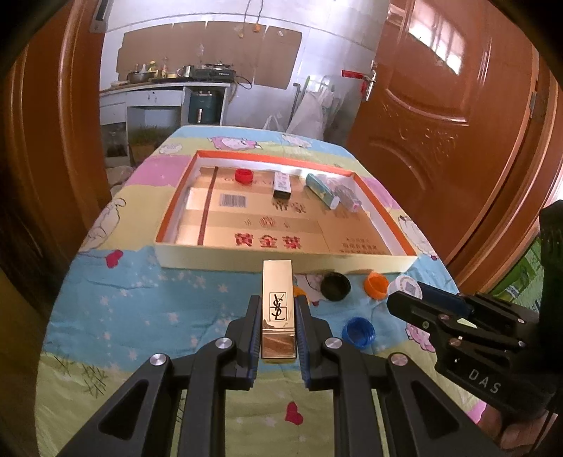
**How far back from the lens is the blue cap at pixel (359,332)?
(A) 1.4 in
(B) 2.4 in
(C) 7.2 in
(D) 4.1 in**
C

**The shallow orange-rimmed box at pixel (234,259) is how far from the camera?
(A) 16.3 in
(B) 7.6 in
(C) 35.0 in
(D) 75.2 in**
B

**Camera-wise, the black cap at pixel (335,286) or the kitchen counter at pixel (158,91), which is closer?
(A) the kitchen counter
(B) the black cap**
B

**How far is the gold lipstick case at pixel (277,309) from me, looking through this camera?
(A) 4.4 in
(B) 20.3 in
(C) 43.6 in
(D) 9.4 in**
A

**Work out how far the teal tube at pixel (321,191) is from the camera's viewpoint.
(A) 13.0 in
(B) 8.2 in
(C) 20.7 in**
A

